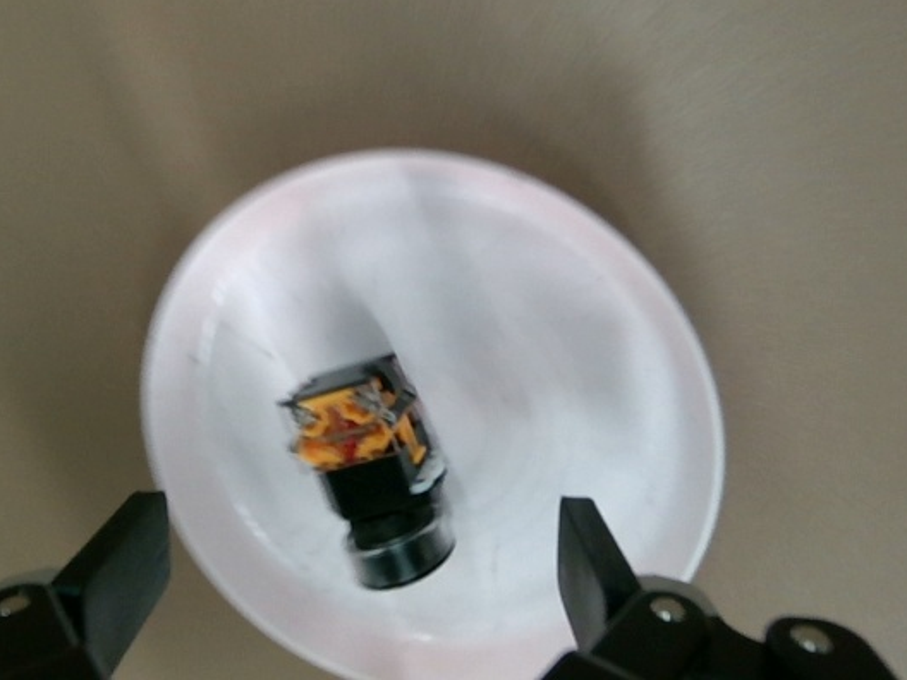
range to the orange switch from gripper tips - 0.029 metres
